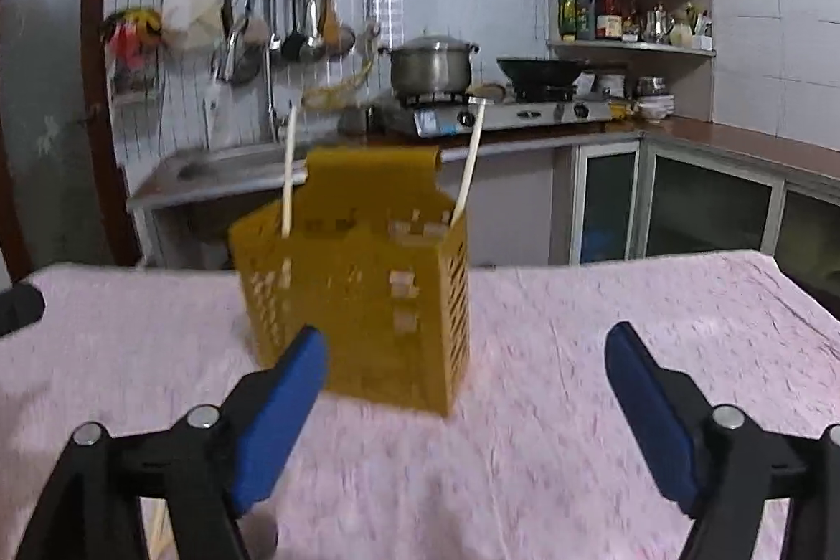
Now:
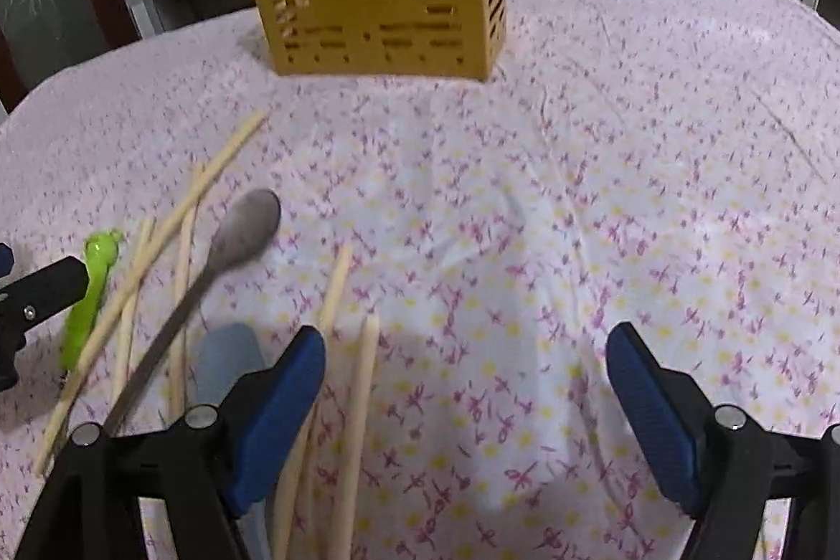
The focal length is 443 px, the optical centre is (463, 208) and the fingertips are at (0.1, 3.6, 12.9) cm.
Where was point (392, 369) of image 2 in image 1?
out of view
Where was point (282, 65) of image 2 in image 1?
[269, 363]
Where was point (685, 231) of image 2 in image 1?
out of view
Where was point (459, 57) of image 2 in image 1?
[424, 397]
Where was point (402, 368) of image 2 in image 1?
out of view
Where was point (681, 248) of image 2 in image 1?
out of view
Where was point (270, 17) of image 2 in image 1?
[261, 335]
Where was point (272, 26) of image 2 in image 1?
[263, 339]
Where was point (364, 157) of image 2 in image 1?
[344, 495]
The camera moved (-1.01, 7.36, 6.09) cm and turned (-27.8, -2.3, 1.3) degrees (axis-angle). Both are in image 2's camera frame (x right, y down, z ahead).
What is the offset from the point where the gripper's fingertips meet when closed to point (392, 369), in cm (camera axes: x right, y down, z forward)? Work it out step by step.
In image 1: out of view, so can't triangulate
Estimated depth ≈ 13.3 cm
Right of the camera ≈ -2.3 cm
Down from the camera ≈ 5.1 cm
From the fingertips = (right, down, depth) − fingertips = (-2.3, 5.1, 13.3) − (0.1, 3.6, 12.9) = (-2.4, 1.5, 0.4) cm
If I closed now, would that point be between the fingertips? maybe
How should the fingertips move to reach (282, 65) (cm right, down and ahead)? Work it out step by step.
In image 1: (269, 363)
Lens distortion: too large to triangulate
Estimated depth ≈ 27.6 cm
Right of the camera ≈ -12.5 cm
Down from the camera ≈ -9.9 cm
From the fingertips = (right, down, depth) − fingertips = (-12.5, -9.9, 27.6) − (0.1, 3.6, 12.9) = (-12.6, -13.5, 14.7) cm
If I closed now, would that point be between the fingertips? no
